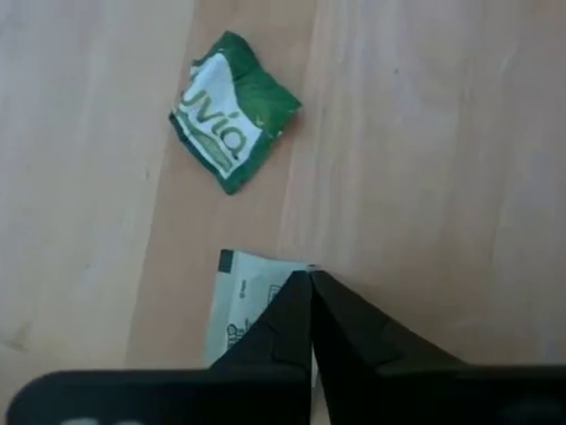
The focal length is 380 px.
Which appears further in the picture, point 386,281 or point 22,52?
point 22,52

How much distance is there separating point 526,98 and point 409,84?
27 mm

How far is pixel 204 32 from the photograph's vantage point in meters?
0.12

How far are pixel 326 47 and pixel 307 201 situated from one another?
0.144 feet

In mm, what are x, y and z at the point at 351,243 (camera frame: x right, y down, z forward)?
(18, 8, 101)

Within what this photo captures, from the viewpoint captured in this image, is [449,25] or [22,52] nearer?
[449,25]

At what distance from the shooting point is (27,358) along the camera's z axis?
13.5cm

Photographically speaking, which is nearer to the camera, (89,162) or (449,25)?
(449,25)

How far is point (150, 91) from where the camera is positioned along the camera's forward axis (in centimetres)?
12.7

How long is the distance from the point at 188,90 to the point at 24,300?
3.94 inches

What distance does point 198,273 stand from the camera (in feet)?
0.38

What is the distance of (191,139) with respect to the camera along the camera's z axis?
0.383ft

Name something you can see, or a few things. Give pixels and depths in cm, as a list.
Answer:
- crumpled green packet (232, 112): 11.3 cm

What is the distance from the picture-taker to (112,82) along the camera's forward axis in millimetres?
133

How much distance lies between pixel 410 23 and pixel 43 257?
144 millimetres

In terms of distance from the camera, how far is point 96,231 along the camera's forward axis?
0.426ft

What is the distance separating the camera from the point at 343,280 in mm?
101

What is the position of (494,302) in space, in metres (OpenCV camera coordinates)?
(0.049, 0.021, 0.090)
